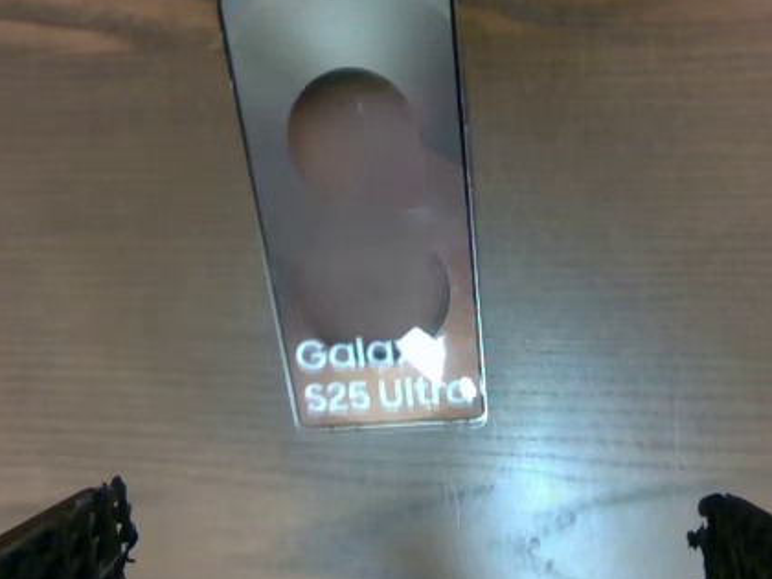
offset from gripper axis to the phone near x=342, y=50	0.028 m to the left; 0.065 m up.
estimated depth of the phone near x=342, y=50	0.199 m.
